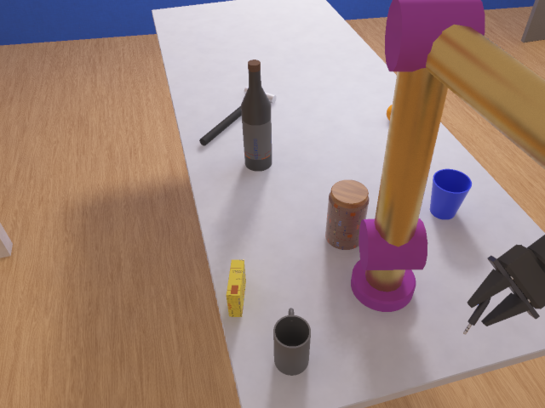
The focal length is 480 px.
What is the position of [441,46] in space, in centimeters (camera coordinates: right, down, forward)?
(22.1, -20.6, 62.4)

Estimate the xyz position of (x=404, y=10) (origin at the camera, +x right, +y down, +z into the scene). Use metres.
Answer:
(0.174, -0.255, 0.628)

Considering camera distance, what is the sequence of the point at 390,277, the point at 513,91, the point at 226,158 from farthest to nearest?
the point at 226,158, the point at 390,277, the point at 513,91

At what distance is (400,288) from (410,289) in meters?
0.019

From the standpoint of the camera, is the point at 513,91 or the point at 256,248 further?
the point at 256,248

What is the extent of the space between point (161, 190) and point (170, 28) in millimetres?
852

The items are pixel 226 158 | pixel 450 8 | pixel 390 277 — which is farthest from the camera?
pixel 226 158

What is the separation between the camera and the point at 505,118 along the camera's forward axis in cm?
57.5

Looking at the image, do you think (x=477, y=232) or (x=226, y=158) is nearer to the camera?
(x=477, y=232)

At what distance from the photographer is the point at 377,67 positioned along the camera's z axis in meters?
1.715

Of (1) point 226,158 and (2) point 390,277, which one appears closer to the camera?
(2) point 390,277

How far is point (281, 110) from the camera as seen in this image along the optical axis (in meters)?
1.519

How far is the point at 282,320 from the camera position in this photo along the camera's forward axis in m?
0.855

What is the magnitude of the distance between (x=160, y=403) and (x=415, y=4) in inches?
60.78

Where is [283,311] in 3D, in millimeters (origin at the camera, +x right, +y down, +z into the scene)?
(24, 220, 977)

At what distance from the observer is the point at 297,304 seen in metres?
0.989

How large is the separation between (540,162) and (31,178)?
2.593m

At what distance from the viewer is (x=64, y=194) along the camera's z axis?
2491mm

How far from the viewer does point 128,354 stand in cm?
182.3

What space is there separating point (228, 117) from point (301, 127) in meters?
0.224

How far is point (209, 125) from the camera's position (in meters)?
1.467

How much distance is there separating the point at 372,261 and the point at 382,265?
2.3 centimetres

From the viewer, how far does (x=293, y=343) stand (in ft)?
3.015
